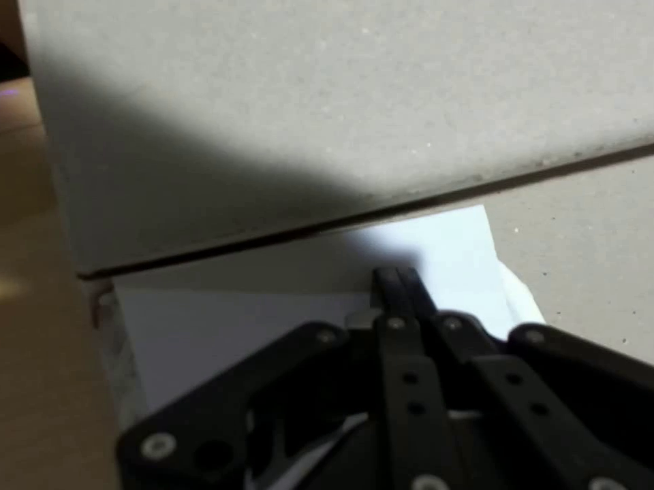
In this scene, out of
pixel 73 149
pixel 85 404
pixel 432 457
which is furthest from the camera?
pixel 85 404

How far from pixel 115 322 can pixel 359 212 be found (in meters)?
0.084

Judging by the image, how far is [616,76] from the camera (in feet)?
0.522

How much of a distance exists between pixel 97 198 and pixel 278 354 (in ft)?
0.248

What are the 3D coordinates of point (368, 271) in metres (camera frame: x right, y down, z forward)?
(0.014, 0.009, 0.171)

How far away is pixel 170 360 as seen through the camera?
15.8 centimetres

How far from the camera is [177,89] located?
147 mm

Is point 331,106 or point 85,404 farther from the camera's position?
point 85,404

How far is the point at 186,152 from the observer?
5.78 inches

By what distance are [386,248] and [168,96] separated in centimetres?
8.5

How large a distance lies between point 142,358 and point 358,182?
88 millimetres

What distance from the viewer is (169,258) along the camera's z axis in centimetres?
15.4

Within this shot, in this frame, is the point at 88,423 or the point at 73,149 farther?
the point at 88,423

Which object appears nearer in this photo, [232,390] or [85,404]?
[232,390]

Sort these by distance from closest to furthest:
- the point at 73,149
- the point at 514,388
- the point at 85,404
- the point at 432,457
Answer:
the point at 432,457 → the point at 514,388 → the point at 73,149 → the point at 85,404

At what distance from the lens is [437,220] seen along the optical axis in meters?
0.173

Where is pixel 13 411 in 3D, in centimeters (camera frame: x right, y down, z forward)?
(-15.5, 8.3, 24.0)

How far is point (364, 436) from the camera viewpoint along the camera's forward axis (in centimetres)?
9.1

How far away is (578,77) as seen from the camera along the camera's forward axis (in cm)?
15.8

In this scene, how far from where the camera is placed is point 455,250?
0.574ft

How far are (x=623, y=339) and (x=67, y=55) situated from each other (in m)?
0.281

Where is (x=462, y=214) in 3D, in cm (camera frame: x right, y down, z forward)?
(4.6, -1.1, 17.4)

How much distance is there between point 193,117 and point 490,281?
0.373 feet
